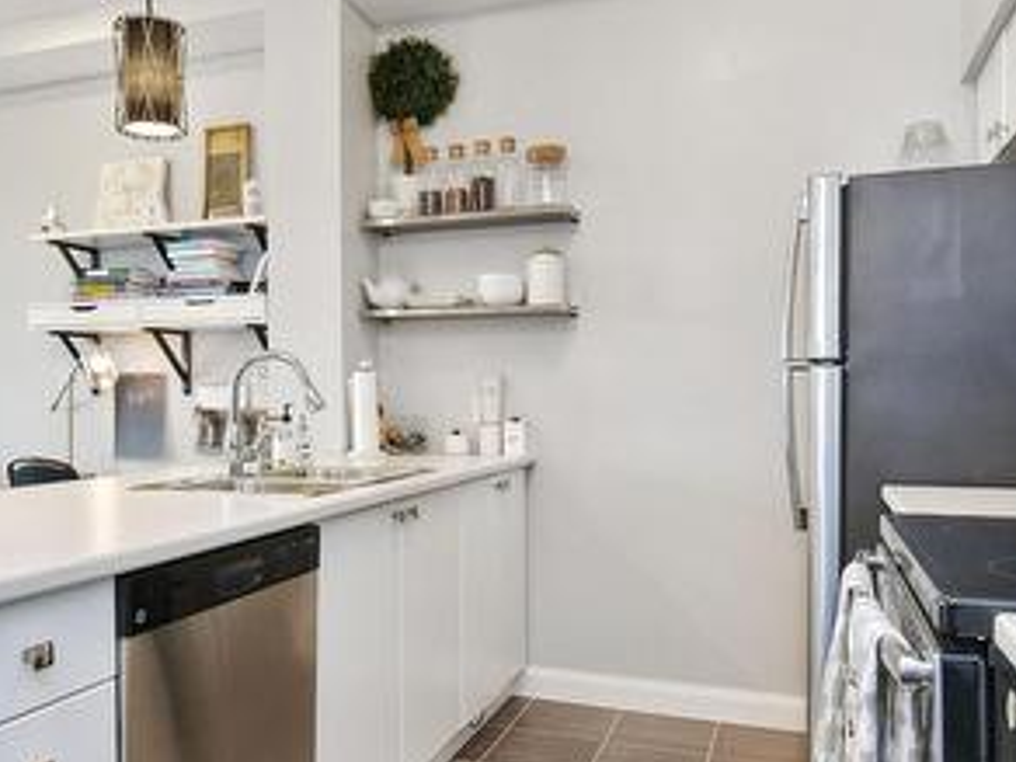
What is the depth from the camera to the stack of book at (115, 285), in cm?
382.8
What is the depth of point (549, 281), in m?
3.174
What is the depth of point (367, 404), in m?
3.148
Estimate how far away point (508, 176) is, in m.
3.330
